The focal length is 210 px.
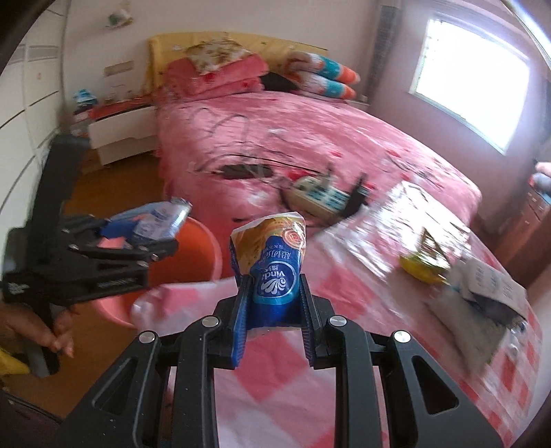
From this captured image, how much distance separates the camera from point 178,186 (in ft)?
1.909

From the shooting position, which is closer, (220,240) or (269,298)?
(269,298)

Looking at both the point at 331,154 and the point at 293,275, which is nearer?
the point at 293,275

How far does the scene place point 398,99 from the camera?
2.036 m

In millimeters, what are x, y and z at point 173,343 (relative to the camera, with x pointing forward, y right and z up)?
(65, -40, -44)

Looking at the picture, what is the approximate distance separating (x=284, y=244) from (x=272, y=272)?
19mm

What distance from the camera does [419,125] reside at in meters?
1.965

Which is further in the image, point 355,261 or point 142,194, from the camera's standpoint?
point 142,194

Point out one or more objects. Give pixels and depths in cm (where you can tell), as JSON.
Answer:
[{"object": "table", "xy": [382, 307], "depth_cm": 19.4}, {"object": "basin", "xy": [200, 255], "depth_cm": 33.1}, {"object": "yellow wrapper", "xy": [424, 262], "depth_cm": 21.5}, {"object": "white paper bag", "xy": [482, 289]}]

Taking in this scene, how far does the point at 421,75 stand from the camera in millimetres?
1693

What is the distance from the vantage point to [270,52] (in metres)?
1.539

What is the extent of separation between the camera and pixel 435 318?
7.31 inches

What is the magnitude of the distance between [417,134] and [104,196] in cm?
318.3

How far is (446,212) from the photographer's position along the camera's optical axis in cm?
37.2

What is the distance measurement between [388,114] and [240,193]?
2772 mm

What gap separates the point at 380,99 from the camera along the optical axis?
7.382 feet

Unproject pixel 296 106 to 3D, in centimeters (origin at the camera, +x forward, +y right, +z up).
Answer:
(120.0, 12.3, 77.8)

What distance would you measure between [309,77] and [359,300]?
1.940 metres
